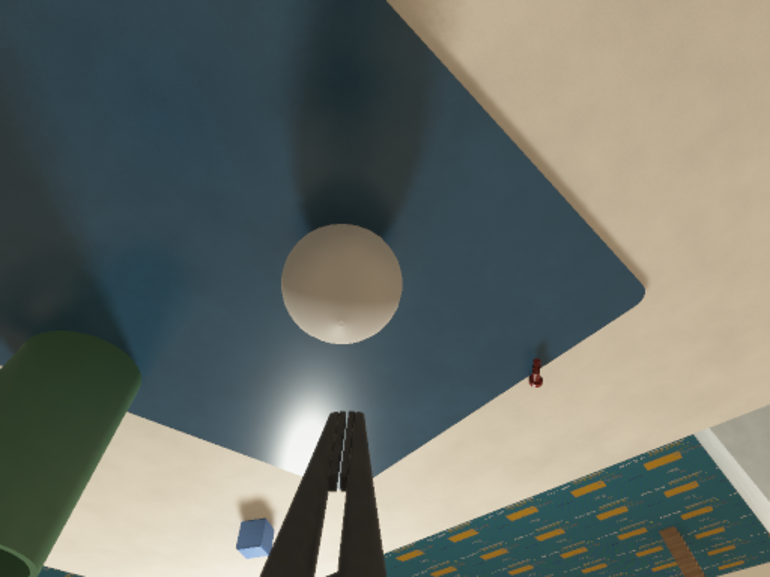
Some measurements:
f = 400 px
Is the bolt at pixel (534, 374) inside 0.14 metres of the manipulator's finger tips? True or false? false
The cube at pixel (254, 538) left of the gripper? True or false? true
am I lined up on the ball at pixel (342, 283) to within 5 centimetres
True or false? true
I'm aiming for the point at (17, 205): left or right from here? left
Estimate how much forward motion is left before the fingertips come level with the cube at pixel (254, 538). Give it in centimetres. 19.4
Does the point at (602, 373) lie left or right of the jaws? right
